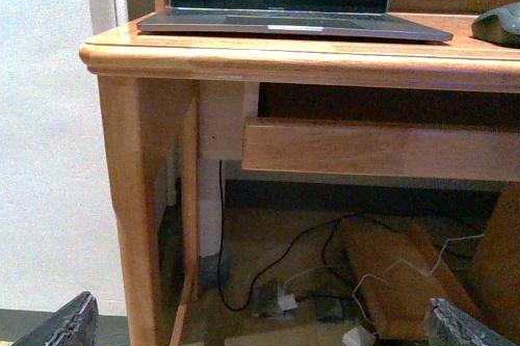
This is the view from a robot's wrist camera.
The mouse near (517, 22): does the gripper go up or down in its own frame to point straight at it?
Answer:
up
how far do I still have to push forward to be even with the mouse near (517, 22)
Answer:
35.0 centimeters
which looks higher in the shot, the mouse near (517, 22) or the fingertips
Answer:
the mouse near (517, 22)
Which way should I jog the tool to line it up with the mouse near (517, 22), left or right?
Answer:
right
